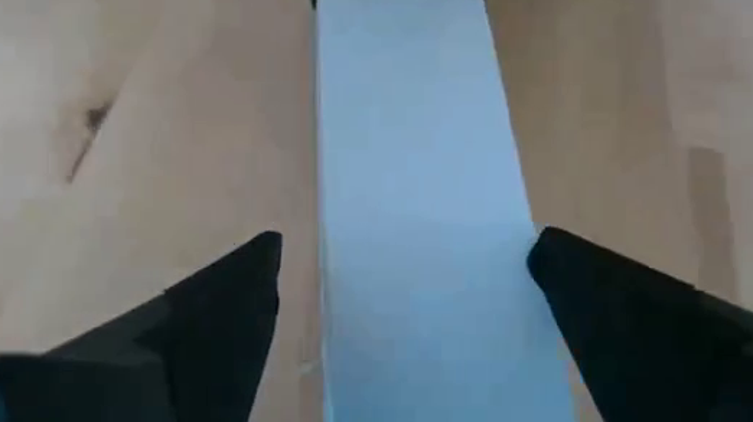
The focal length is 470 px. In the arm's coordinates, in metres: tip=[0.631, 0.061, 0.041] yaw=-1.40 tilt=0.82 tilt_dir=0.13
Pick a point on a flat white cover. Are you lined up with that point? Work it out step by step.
Flat white cover: at (414, 196)
Going straight down, the gripper lands at: (413, 262)
Offset right in the picture: about -0.001 m
Offset up in the picture: about 0.014 m
Picture right, in the arm's axes = (cos(yaw), sin(yaw)) = (cos(-1.40), sin(-1.40)) = (0.170, -0.985)
Picture up, in the arm's axes = (-sin(yaw), cos(yaw)) = (0.985, 0.170)
Move = offset right * picture right + offset up * picture up = -0.001 * (0.170, -0.985) + 0.014 * (0.985, 0.170) = (0.014, 0.003) m
New position = tip + move = (0.631, 0.061) + (0.014, 0.003) = (0.645, 0.064) m
Length of the move = sqrt(0.014^2 + 0.003^2) = 0.014 m
Lined up (within 0.02 m)? 0.014 < 0.02, so yes
